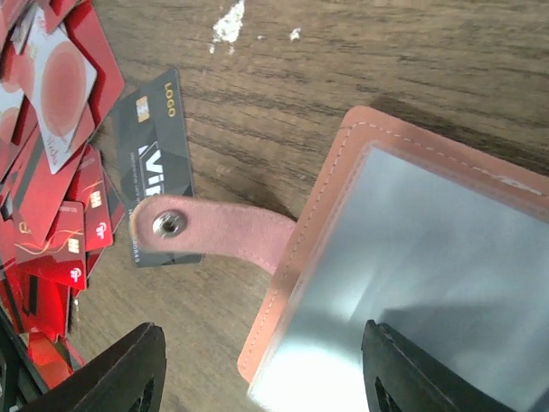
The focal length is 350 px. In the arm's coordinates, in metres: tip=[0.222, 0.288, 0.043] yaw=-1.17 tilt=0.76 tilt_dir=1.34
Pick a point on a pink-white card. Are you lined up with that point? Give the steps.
Pink-white card: at (57, 77)
Where the gripper would land if lowered straight down: (301, 325)
Offset right in the picture ≈ -0.171 m
Offset up in the picture ≈ 0.117 m
Picture right, in the arm's axes = (cos(yaw), sin(yaw)) = (cos(-1.17), sin(-1.17)) = (0.390, -0.921)
Picture up, in the arm's axes = (-sin(yaw), cos(yaw)) = (0.921, 0.390)
Move = offset right × picture right + offset up × picture up = -0.171 × (0.390, -0.921) + 0.117 × (0.921, 0.390) = (0.041, 0.203) m
Goal = tip + move = (0.222, 0.288) + (0.041, 0.203) = (0.263, 0.491) m
Length of the move = √(0.041² + 0.203²) = 0.207 m
Lined up (within 0.02 m)? 0.207 ≥ 0.02, so no
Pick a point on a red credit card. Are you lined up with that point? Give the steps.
Red credit card: at (88, 187)
Where the gripper would land if lowered straight down: (301, 325)
Offset right in the picture ≈ -0.146 m
Offset up in the picture ≈ 0.049 m
Picture right, in the arm's axes = (cos(yaw), sin(yaw)) = (cos(-1.17), sin(-1.17)) = (0.390, -0.921)
Picture up, in the arm's axes = (-sin(yaw), cos(yaw)) = (0.921, 0.390)
Move = offset right × picture right + offset up × picture up = -0.146 × (0.390, -0.921) + 0.049 × (0.921, 0.390) = (-0.012, 0.154) m
Goal = tip + move = (0.222, 0.288) + (-0.012, 0.154) = (0.210, 0.442) m
Length of the move = √((-0.012)² + 0.154²) = 0.154 m
Lined up (within 0.02 m)? 0.154 ≥ 0.02, so no
